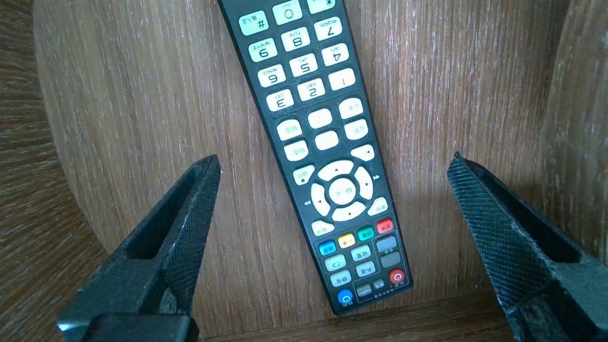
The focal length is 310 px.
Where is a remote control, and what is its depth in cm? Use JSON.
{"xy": [292, 39], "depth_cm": 12.6}
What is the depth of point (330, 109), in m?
0.138
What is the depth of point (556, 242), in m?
0.073
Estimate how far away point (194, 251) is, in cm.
8.5
